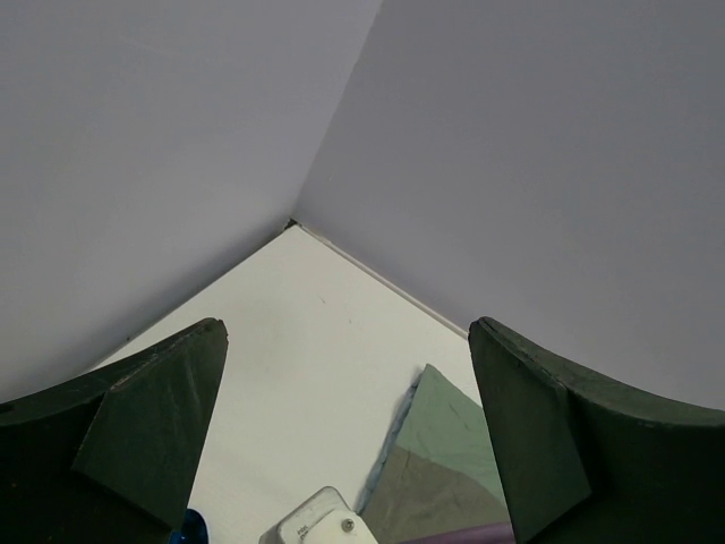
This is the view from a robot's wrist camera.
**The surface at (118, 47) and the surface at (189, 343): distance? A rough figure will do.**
26 centimetres.

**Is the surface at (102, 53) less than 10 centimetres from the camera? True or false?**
False.

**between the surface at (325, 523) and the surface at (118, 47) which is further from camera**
The surface at (118, 47).

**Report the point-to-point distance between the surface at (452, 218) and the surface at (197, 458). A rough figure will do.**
63 centimetres.

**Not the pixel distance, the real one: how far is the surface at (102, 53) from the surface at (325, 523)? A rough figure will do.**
30 centimetres.

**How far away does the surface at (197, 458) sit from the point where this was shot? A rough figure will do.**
13 centimetres.

